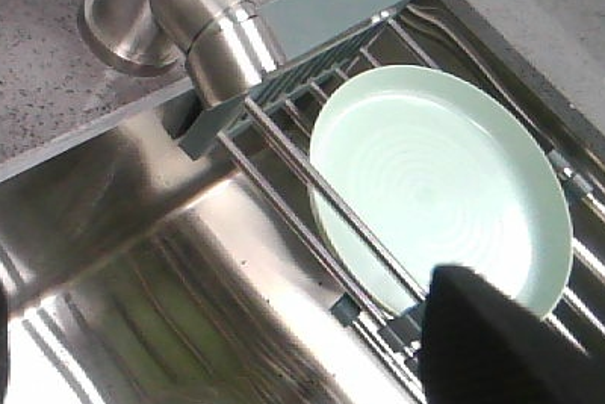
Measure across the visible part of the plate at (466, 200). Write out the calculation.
Actual size ≈ 18.2 cm
Edges: (354, 77), (557, 299)
Apparent size = √((557 − 354)² + (299 − 77)²) = 301 px
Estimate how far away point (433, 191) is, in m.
0.485
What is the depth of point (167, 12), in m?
0.314
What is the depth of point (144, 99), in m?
0.341
